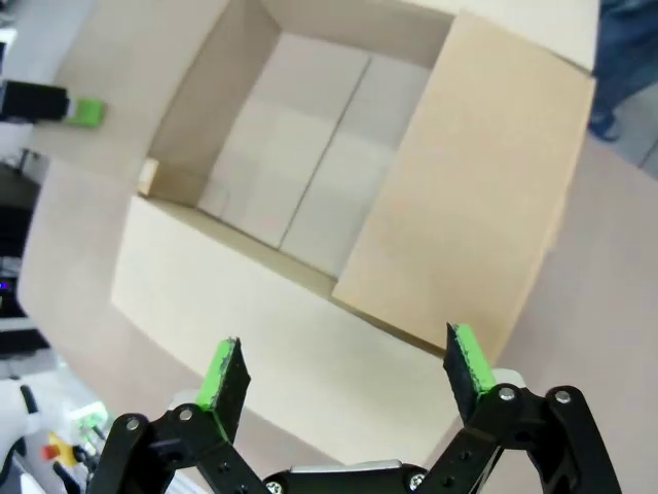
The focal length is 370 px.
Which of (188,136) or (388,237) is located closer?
(388,237)

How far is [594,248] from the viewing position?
0.313 m

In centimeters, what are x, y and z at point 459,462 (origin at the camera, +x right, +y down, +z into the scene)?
(2.8, 4.7, 7.3)

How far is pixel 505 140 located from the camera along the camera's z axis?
24.3 centimetres

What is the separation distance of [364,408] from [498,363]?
0.153 meters

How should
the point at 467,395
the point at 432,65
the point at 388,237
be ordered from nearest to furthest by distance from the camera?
the point at 467,395 < the point at 388,237 < the point at 432,65

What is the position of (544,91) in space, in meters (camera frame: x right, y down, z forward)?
(0.162, -0.126, 0.237)

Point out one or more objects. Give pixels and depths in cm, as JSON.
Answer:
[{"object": "box", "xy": [207, 279], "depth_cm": 31.0}]

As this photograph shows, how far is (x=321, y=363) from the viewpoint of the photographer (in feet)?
0.914

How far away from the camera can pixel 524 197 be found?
24.1 centimetres

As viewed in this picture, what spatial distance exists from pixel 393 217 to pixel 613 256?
0.249 meters

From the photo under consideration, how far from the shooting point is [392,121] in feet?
1.267

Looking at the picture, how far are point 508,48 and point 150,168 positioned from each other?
0.349 m

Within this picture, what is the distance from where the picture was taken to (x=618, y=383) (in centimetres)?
29.0

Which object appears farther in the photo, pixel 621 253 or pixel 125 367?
pixel 125 367

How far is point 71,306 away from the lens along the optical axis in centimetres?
51.6

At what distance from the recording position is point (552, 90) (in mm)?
235

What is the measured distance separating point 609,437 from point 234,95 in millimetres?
582
